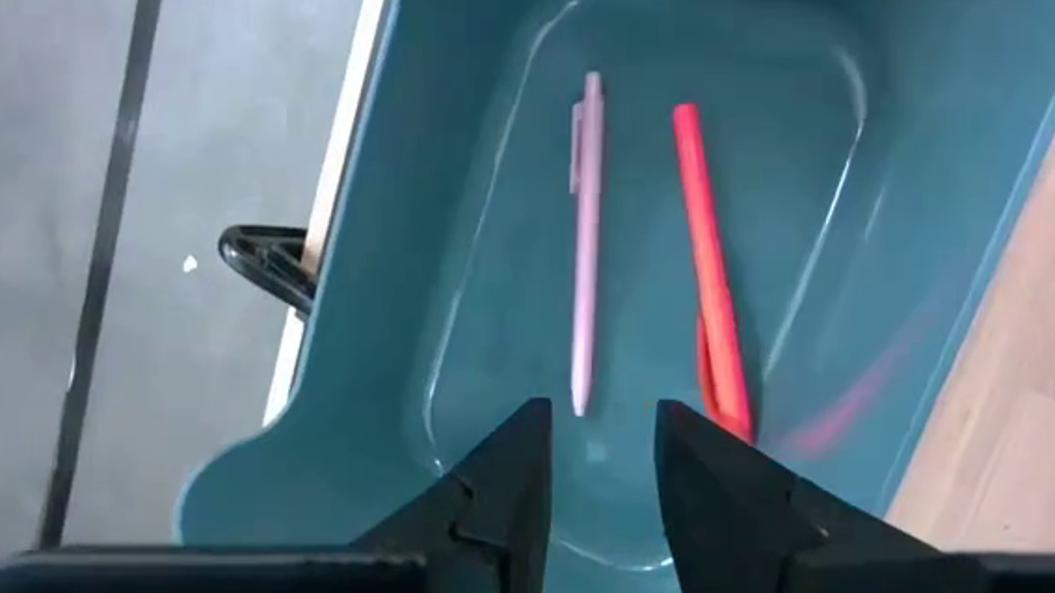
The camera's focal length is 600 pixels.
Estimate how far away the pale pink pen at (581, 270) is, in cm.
25.9
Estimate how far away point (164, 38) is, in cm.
144.5
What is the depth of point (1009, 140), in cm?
12.7
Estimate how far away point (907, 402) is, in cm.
13.1
